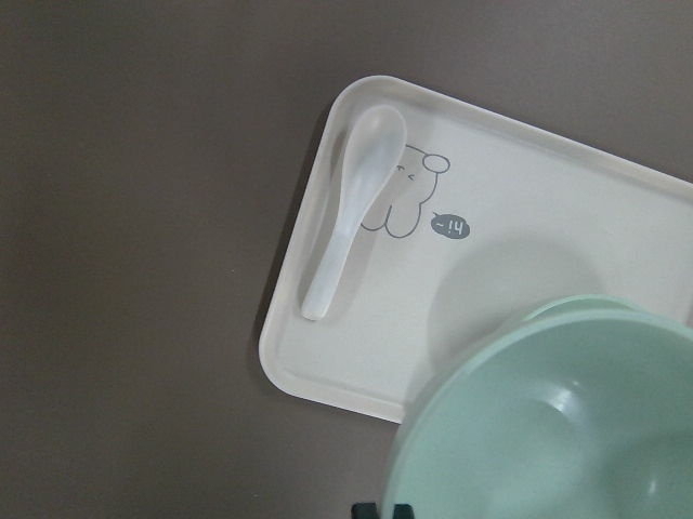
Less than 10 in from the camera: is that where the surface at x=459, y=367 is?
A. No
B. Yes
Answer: B
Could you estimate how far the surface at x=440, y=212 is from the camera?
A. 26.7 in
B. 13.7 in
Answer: B
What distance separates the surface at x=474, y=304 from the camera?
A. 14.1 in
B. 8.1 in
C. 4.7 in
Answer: A
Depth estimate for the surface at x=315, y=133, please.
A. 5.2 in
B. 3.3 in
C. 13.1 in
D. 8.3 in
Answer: C
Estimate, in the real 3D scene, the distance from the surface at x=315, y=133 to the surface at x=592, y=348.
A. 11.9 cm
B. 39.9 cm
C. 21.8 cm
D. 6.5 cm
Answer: C
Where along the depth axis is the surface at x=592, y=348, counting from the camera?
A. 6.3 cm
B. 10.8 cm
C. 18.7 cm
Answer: C
